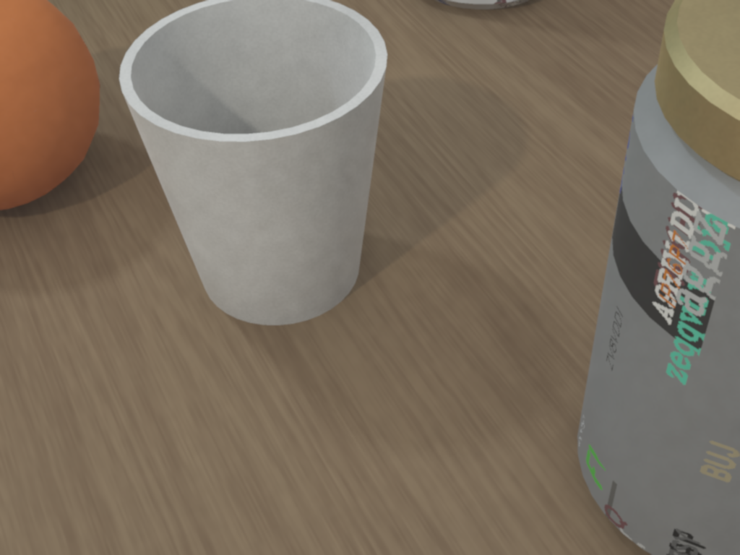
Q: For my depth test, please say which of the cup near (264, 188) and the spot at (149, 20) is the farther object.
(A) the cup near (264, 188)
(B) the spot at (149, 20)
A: (B)
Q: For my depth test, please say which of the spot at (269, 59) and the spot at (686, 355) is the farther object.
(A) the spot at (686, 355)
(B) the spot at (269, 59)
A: (B)
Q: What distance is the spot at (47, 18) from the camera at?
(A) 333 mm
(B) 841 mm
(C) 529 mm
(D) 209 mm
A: (A)
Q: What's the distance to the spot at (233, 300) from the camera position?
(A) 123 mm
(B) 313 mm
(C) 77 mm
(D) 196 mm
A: (B)
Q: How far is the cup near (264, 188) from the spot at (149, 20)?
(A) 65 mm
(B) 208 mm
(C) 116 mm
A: (B)
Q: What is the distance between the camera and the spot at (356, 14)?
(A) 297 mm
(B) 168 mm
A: (A)
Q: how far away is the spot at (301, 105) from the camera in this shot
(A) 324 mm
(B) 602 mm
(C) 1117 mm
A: (A)
